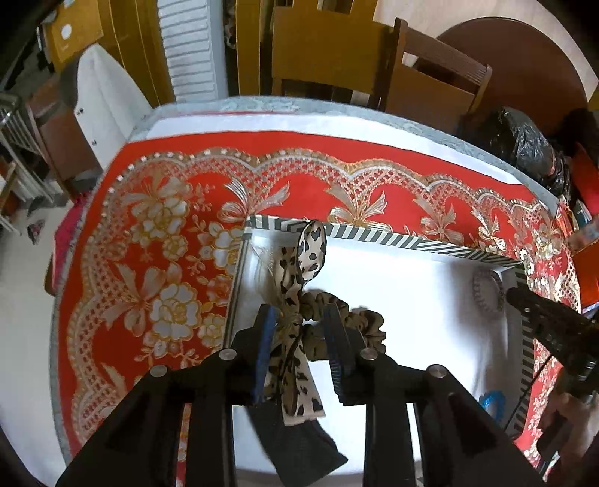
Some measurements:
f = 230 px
From the look of it, point (225, 230) is 209 millimetres from the camera.
Seen from the camera, point (221, 378) lies at a depth of 65 millimetres.
Relative to the camera, point (398, 201) sits at a depth of 245 millimetres.
In this photo, of point (184, 299) and point (183, 104), the more distant one is point (183, 104).
